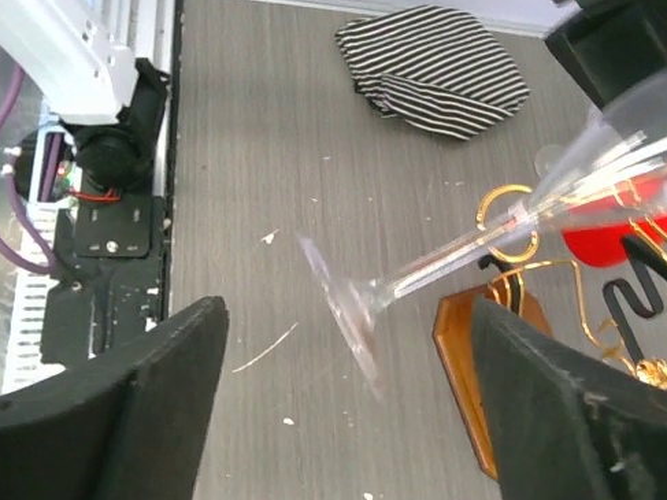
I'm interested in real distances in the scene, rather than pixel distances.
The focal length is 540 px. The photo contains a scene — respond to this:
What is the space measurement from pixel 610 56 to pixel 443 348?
39.6 centimetres

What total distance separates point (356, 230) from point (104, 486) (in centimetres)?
53.2

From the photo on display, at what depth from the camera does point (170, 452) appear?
109 mm

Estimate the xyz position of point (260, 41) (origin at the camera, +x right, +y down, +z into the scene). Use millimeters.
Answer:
(-89, -257, 662)

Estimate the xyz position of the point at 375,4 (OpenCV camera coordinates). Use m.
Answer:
(0.059, -0.337, 0.731)

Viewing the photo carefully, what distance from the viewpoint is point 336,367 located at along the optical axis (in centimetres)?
55.3

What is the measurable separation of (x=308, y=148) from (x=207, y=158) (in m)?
0.115

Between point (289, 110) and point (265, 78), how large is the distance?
51 mm

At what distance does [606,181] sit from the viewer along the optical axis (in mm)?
194

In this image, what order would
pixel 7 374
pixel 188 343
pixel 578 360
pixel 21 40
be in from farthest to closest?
pixel 7 374
pixel 21 40
pixel 188 343
pixel 578 360

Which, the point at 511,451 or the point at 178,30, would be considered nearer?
the point at 511,451

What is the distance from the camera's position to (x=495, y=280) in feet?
1.941

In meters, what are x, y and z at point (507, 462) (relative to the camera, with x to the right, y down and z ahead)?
(0.038, 0.046, 0.115)

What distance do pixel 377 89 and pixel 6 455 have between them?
2.080 feet

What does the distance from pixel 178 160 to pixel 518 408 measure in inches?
21.36

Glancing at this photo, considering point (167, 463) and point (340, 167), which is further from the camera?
point (340, 167)

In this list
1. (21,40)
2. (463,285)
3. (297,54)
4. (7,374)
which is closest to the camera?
(21,40)

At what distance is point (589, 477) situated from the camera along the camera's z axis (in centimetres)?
7.5

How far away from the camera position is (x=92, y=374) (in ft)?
0.301

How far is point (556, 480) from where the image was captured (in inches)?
3.41

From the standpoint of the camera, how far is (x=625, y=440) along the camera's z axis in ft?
0.212

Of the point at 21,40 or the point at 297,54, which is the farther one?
the point at 297,54

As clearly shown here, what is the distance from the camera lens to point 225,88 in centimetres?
63.1
